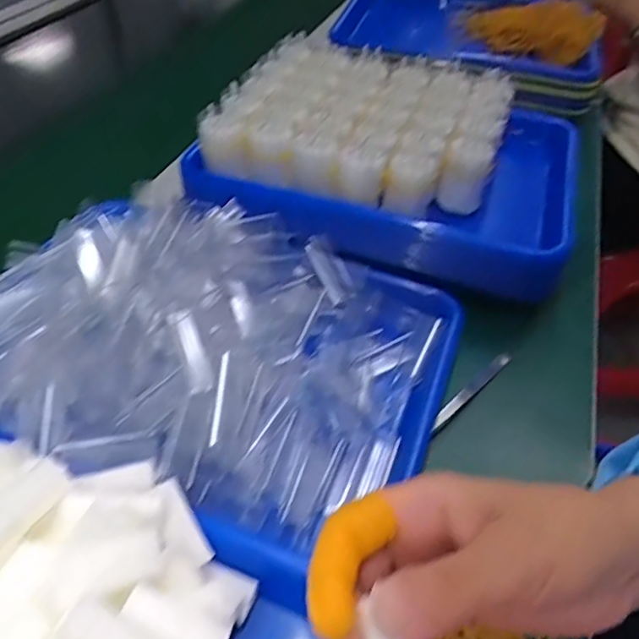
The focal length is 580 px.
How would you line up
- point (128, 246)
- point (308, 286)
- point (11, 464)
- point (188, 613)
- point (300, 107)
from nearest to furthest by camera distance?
point (188, 613) < point (11, 464) < point (128, 246) < point (308, 286) < point (300, 107)

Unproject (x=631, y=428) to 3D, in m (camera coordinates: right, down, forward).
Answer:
(0.839, 0.292, 1.557)

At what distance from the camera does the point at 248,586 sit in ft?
0.990

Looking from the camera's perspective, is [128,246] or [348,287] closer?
[128,246]

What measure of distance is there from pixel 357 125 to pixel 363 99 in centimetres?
6.2

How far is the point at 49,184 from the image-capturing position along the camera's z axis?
1655 millimetres

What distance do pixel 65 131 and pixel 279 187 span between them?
141.7 cm

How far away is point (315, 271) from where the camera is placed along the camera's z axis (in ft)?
1.509

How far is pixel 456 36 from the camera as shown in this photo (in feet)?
2.754

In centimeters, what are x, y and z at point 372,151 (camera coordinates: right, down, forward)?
(4.3, -13.6, 47.1)

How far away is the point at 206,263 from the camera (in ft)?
1.386

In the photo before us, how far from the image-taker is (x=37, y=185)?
167.2 cm

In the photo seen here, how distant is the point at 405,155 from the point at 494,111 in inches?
4.92

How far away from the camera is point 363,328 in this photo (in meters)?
0.440

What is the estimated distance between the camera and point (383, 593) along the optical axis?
19.3 centimetres

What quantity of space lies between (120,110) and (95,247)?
4.331ft

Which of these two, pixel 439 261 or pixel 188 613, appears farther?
pixel 439 261

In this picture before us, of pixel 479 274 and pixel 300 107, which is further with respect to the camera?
pixel 300 107

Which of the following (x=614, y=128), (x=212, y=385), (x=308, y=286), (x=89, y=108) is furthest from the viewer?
(x=89, y=108)

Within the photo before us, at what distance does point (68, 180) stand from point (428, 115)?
1.361m

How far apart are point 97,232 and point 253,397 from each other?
0.528 ft

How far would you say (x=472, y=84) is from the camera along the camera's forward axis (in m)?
0.583

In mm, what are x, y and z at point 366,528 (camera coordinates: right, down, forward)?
(18, 80, 220)
